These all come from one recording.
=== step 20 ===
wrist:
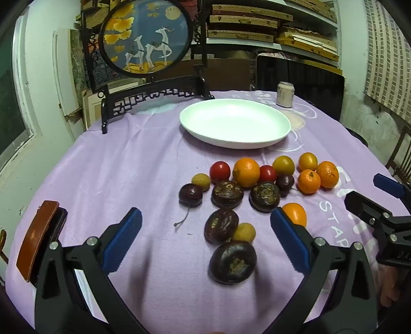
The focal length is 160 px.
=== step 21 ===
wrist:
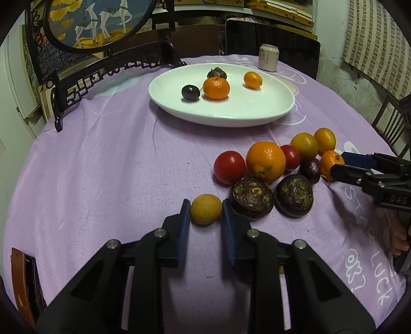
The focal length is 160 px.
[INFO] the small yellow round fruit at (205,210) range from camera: 11.4 cm
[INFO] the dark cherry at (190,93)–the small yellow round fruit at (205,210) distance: 19.2 cm
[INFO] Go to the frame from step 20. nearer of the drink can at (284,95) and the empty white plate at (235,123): the empty white plate
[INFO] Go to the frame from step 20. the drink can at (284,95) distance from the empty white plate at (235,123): 27.4 cm
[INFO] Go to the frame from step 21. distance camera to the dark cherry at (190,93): 23.5 cm
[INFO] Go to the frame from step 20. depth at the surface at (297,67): 92.9 cm
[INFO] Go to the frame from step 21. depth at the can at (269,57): 38.2 cm
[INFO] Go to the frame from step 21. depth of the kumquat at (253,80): 27.4 cm
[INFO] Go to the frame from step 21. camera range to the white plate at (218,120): 17.2 cm
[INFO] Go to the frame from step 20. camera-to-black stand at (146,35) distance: 34.3 cm
